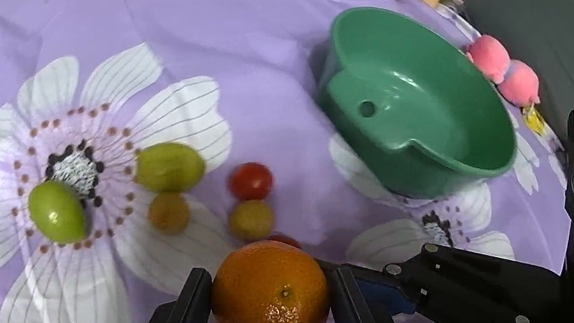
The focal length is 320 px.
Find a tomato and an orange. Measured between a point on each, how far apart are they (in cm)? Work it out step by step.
Tomato: at (250, 182), depth ≈ 21.5 cm
Orange: at (268, 289), depth ≈ 10.3 cm
Offset across the image ≈ 4.1 cm
Depth offset = 21.5 − 10.3 = 11.2 cm
Total distance = √(offset across the image² + depth offset²) = √(4.1² + 11.2²) = 11.9 cm
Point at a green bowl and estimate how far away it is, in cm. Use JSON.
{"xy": [403, 96], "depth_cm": 33.8}
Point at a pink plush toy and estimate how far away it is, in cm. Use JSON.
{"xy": [520, 89], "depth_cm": 47.9}
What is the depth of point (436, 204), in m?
0.275
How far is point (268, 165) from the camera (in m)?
0.238
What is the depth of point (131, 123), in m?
0.209
